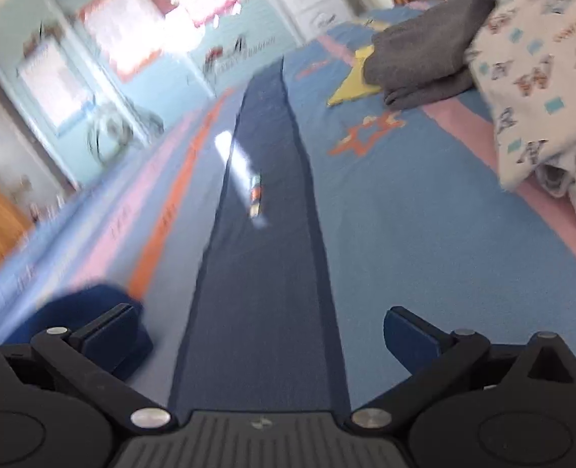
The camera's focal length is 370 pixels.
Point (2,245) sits 1.63 metres from the camera.
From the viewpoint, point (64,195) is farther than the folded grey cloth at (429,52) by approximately 2.21 metres.
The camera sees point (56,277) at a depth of 0.75 metres.
